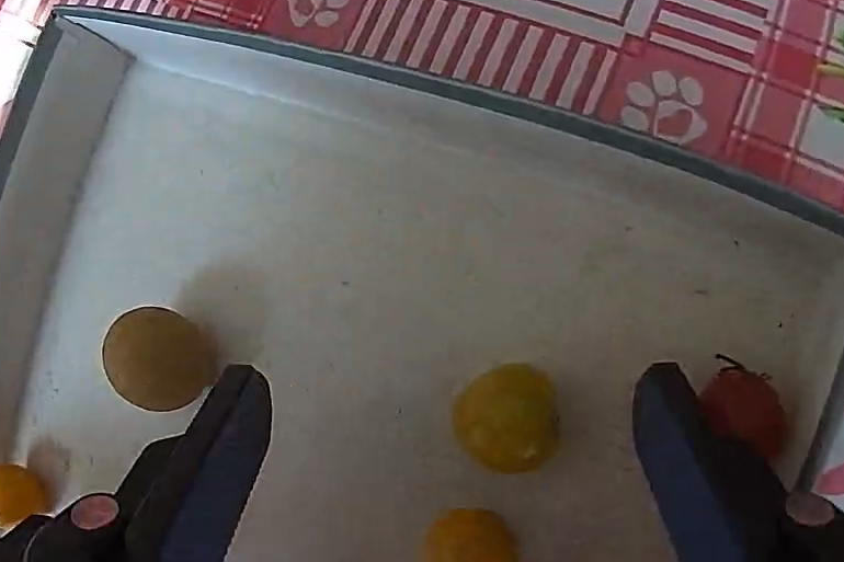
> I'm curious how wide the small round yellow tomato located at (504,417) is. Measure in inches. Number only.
0.8
